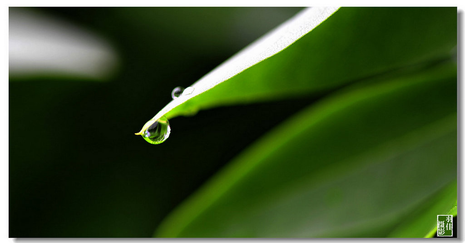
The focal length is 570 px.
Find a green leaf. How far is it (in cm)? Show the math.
Location: (327, 56)
Opposite edges: (140, 131), (454, 19)
Apparent span = √((454 − 140)² + (131 − 19)²) = 333 px
True span ≈ 4.8 cm
Distance = focal length × true span / apparent span = 570 × 4.8 / 333 = 8.2 cm
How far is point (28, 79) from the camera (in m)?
0.11
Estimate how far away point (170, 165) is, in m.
0.12
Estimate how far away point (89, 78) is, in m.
0.11
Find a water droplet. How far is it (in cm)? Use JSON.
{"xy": [157, 131], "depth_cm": 7.9}
